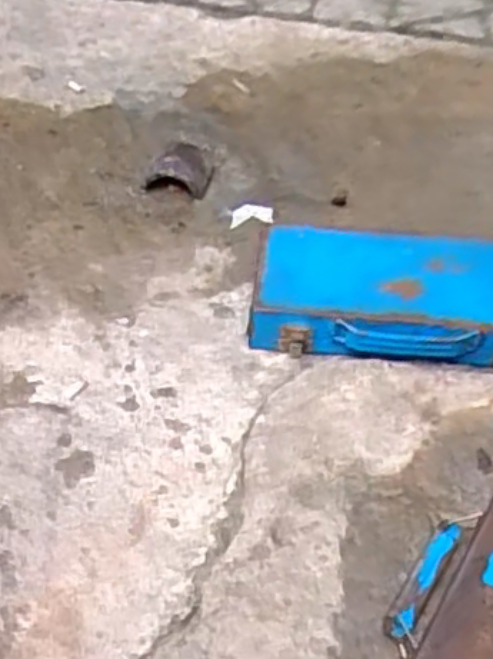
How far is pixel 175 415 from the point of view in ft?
2.802

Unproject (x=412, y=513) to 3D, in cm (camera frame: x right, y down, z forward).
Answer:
(13.9, 15.7, 74.0)

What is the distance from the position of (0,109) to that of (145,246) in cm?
37.6

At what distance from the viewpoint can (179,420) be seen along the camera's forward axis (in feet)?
2.785

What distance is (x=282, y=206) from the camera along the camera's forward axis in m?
1.097

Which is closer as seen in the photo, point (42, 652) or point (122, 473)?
point (42, 652)

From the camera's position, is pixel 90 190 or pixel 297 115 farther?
pixel 297 115

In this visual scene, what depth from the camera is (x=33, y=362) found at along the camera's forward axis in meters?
0.898

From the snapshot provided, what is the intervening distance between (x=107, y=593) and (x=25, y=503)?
122mm

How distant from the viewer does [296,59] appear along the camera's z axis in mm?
1398

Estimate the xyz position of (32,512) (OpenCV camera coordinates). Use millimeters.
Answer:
(-195, 166, 761)

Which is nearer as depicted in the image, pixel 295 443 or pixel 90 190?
pixel 295 443

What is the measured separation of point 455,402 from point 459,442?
5.0 cm

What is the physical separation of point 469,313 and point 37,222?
0.514m

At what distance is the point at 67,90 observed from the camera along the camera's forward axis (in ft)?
4.242

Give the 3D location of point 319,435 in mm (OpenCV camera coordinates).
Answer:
(65, 97, 793)

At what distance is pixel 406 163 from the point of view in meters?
1.210

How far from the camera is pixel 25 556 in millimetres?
727

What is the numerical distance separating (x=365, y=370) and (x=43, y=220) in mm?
450

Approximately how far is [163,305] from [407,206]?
0.366 meters

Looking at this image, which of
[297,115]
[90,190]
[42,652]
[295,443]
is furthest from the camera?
[297,115]

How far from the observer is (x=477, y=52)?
1.438 m

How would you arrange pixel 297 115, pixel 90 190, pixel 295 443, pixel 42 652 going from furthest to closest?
pixel 297 115 > pixel 90 190 > pixel 295 443 > pixel 42 652
